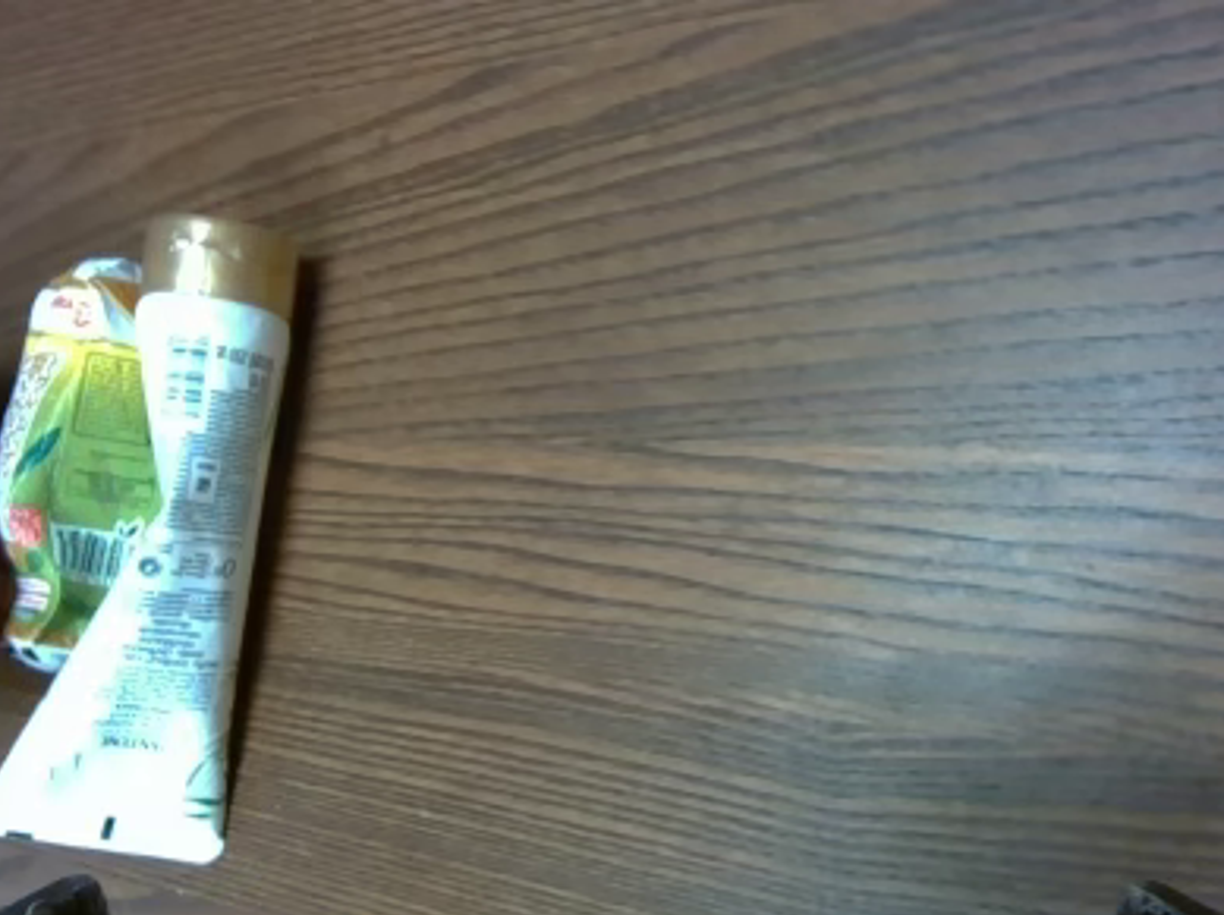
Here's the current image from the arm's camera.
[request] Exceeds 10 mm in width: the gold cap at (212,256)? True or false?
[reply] true
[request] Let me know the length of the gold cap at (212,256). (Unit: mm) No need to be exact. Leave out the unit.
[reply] 45
